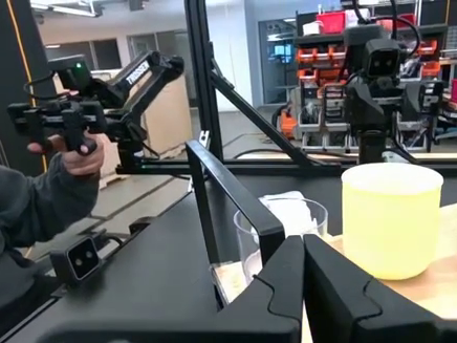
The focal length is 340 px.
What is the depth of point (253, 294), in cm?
6.6
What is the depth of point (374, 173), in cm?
32.3
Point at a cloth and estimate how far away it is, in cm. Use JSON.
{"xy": [1, 210], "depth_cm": 61.2}
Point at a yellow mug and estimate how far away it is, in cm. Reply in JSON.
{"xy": [390, 189], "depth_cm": 28.7}
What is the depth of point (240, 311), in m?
0.060
